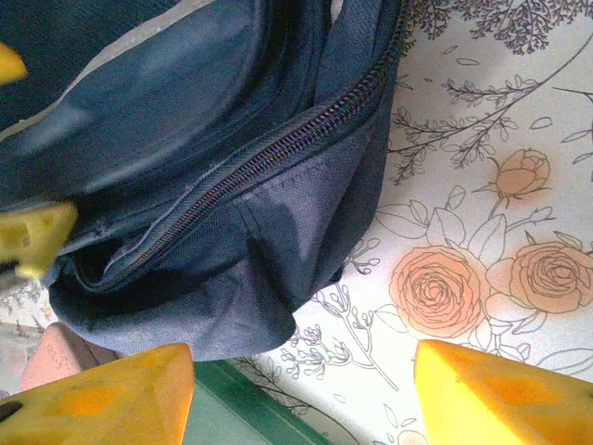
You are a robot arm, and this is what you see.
Of point (258, 223) and point (132, 188), the shallower in depth is point (258, 223).
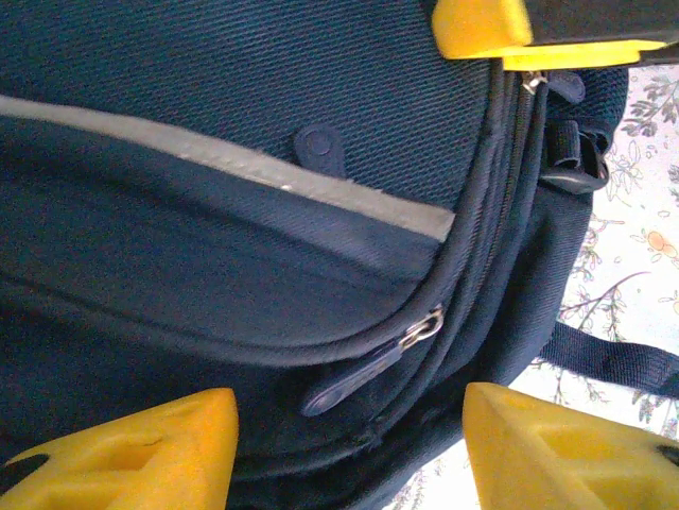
Of point (630, 257) and point (332, 427), the shallower in depth is point (332, 427).
